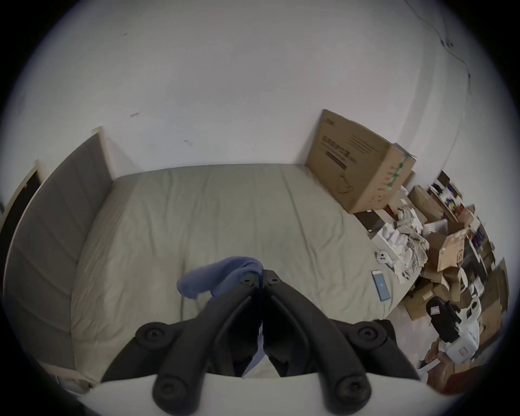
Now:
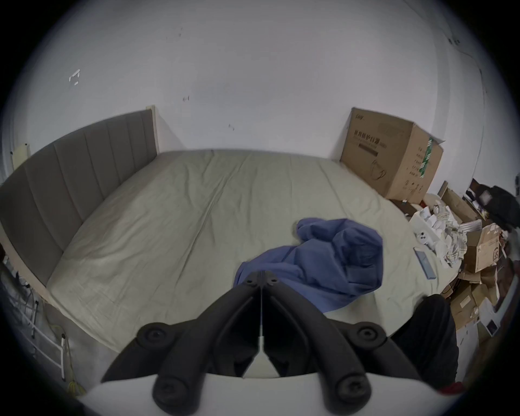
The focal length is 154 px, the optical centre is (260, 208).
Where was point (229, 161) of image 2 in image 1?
[189, 189]
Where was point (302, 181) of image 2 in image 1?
[266, 211]
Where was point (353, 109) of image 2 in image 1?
[324, 111]
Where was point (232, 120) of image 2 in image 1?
[188, 134]
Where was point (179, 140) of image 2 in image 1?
[133, 162]
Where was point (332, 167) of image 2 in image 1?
[297, 178]
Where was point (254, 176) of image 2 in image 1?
[217, 213]
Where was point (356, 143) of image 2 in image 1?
[324, 150]
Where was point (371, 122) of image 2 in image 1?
[343, 131]
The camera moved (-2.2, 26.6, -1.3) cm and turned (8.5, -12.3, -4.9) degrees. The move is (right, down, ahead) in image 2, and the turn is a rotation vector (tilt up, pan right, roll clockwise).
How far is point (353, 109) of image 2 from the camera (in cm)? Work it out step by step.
Match in image 1: (324, 111)
Lens distortion: too large to triangulate
Depth by eye ≈ 91.8 cm
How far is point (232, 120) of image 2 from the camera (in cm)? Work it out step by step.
Match in image 1: (188, 134)
Lens distortion: too large to triangulate
Depth by eye ≈ 95.2 cm
